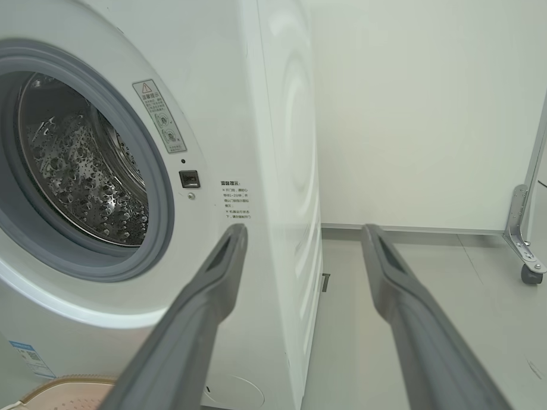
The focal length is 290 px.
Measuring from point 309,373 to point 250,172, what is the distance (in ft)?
1.592

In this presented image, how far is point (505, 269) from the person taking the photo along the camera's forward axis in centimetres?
81.2

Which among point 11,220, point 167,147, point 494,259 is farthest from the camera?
point 494,259

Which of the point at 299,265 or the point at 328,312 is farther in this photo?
the point at 328,312

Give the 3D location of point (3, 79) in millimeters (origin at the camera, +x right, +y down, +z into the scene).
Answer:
(-333, -154, 376)

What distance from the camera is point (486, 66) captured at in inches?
27.37

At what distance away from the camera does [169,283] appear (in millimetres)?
425

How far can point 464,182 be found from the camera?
819mm

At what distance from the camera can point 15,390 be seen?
61.6cm

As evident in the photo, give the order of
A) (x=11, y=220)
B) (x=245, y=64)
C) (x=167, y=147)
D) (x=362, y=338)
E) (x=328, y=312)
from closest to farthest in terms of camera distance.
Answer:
(x=245, y=64), (x=167, y=147), (x=11, y=220), (x=362, y=338), (x=328, y=312)

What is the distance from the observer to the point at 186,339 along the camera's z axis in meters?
0.066

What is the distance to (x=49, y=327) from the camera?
1.671ft

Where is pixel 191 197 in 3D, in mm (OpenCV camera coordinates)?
(-99, -10, 356)

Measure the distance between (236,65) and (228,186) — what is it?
0.380 ft

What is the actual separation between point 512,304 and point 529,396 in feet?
0.876

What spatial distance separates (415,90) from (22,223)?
87.4cm

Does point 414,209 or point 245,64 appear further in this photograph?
point 414,209

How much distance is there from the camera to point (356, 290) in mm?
804

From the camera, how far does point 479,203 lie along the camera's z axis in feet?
2.732

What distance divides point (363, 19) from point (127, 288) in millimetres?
778

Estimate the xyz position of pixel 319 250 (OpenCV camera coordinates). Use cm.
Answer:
(12.7, 12.5, 83.1)

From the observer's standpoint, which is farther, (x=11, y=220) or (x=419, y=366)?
(x=11, y=220)

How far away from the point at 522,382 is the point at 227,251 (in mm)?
724
